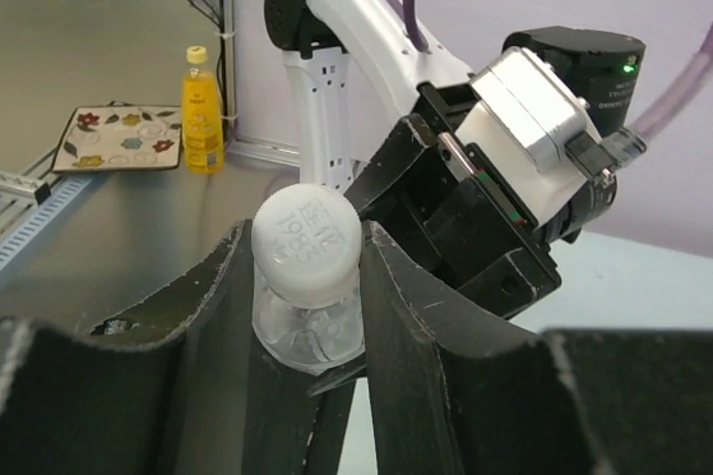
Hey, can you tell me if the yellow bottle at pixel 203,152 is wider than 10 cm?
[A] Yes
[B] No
B
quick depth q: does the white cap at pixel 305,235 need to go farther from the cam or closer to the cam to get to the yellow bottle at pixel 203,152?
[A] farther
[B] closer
A
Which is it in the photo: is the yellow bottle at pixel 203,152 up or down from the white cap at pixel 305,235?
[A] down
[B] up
B
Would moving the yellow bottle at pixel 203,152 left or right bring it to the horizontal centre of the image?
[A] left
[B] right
B
